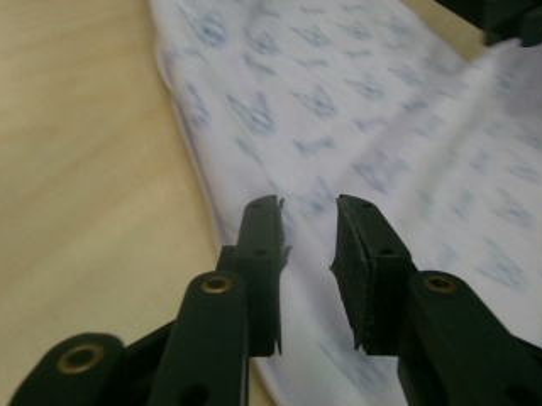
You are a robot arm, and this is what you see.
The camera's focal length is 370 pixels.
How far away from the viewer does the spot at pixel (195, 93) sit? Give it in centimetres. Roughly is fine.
20 cm
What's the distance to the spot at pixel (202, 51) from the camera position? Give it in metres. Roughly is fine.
0.22 m
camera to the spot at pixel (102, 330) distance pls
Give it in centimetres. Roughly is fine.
12 cm
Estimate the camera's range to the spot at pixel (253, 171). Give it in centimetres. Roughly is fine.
18 cm
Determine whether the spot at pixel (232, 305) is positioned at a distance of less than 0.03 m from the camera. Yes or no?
no
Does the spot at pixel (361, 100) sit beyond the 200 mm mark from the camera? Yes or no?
yes
